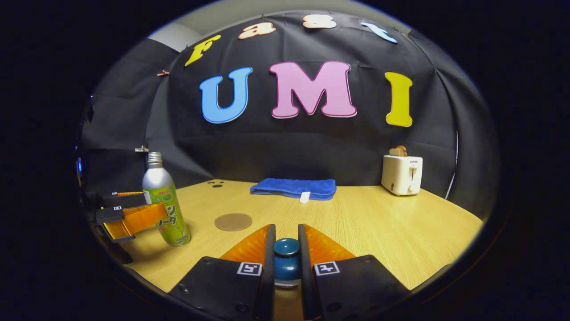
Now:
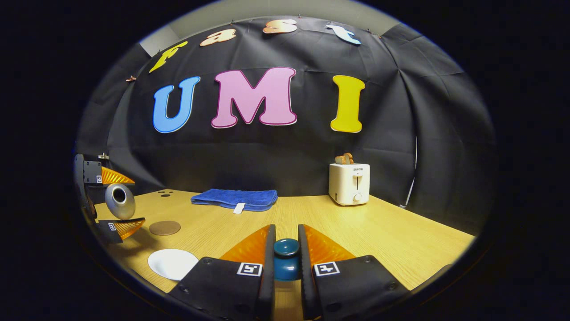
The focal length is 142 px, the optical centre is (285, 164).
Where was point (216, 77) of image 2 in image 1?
[271, 68]
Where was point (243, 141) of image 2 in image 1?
[304, 131]
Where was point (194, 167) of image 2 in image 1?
[251, 157]
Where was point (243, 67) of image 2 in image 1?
[297, 60]
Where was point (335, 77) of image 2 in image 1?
[386, 74]
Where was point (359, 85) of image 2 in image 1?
[407, 82]
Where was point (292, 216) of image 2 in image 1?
[357, 205]
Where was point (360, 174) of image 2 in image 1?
[415, 166]
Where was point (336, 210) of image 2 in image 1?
[393, 200]
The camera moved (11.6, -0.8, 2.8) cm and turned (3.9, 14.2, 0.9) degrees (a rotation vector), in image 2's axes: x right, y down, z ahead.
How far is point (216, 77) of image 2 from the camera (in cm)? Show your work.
In image 1: (271, 68)
Lens distortion: too large to triangulate
Depth by eye ≈ 48.5 cm
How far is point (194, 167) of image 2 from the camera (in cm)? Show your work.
In image 1: (251, 157)
Lens distortion: too large to triangulate
Depth by eye ≈ 60.8 cm
